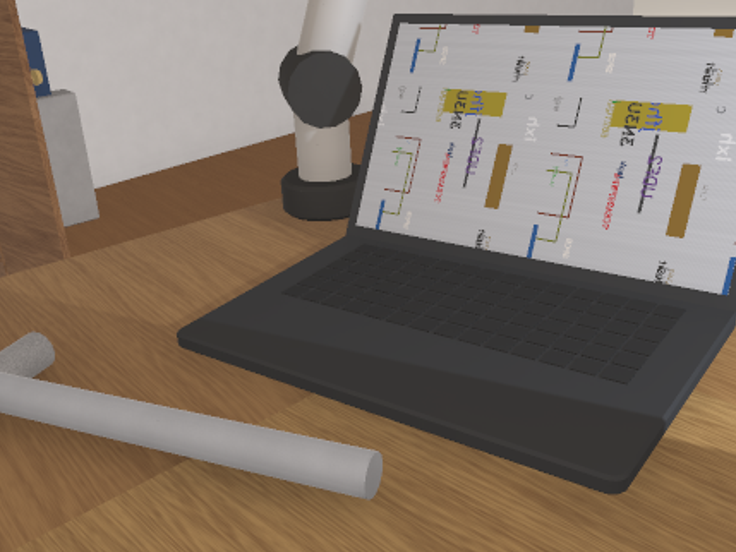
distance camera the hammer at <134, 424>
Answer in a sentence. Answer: I'd estimate 475 millimeters.
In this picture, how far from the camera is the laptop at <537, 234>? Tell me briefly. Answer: Estimated at 661 millimeters.
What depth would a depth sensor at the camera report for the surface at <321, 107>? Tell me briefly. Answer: Maybe 784 millimeters.
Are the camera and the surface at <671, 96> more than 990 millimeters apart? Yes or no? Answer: no
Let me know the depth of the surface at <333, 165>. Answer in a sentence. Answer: Its depth is about 820 millimeters.
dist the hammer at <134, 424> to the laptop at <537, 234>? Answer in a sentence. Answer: I'd say 342 millimeters.
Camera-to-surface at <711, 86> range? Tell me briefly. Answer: Estimated at 606 millimeters.
